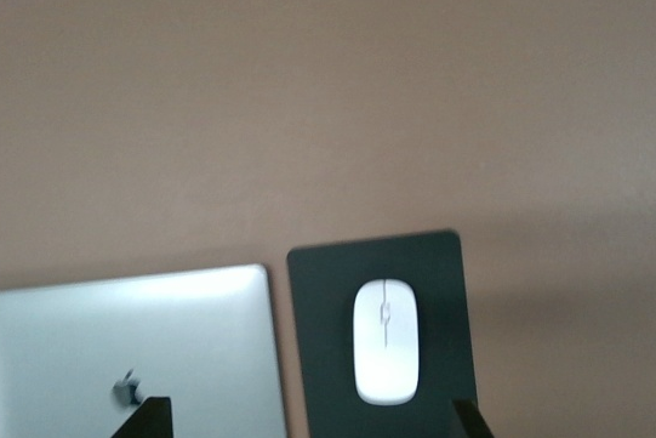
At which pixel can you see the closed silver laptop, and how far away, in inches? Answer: (118, 363), 18.0 inches
